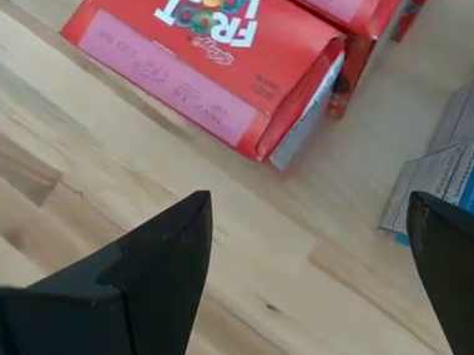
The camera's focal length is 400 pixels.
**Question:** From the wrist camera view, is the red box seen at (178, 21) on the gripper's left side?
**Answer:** yes

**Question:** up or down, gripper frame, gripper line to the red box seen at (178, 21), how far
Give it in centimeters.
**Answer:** 4.8 centimeters up

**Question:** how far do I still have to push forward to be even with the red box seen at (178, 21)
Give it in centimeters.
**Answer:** 1.5 centimeters

